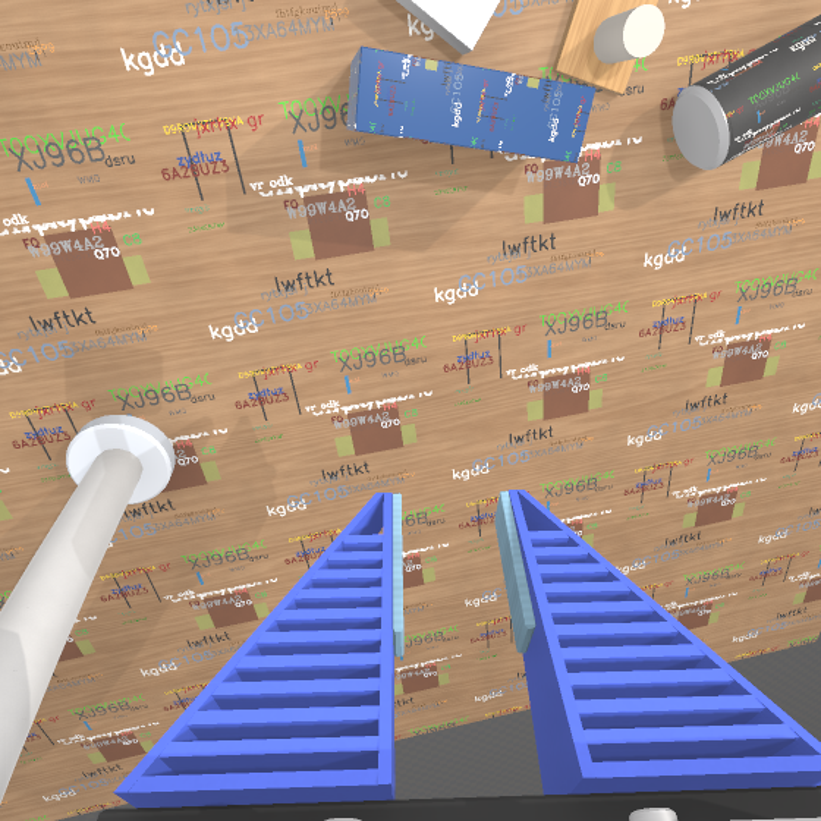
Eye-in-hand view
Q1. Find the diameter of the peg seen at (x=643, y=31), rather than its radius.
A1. 3cm

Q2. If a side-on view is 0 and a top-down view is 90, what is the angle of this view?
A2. 61°

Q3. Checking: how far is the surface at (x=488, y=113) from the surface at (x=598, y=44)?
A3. 14cm

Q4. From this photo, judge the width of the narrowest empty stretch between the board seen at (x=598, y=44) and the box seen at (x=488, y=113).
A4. 2cm

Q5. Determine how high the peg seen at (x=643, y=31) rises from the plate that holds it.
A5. 4cm

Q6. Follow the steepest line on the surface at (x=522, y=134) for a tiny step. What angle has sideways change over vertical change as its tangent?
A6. 90°

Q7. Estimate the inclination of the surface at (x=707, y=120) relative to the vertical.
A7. 1°

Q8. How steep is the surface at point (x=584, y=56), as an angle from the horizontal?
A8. 0°

